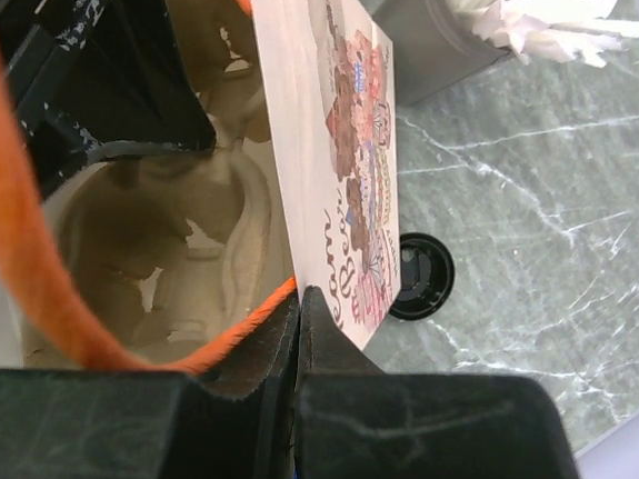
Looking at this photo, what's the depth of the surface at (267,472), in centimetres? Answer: Maybe 6.6 centimetres.
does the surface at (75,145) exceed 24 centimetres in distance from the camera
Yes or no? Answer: no
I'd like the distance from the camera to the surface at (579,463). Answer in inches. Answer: The depth is 21.0 inches.
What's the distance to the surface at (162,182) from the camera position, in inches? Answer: 7.9 inches, roughly.
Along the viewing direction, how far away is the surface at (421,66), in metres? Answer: Roughly 0.363 metres from the viewpoint.
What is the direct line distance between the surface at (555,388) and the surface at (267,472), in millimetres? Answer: Roughly 554 millimetres.
